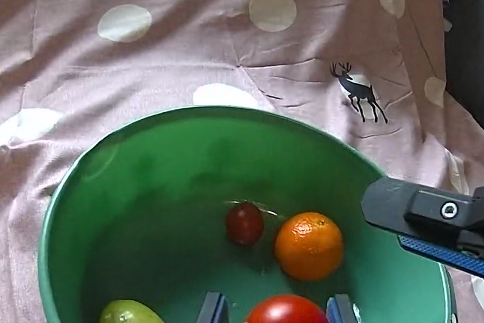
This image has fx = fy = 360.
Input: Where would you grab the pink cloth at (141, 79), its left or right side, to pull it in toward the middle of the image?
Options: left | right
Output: right
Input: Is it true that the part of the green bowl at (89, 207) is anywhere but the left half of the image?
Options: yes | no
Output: no
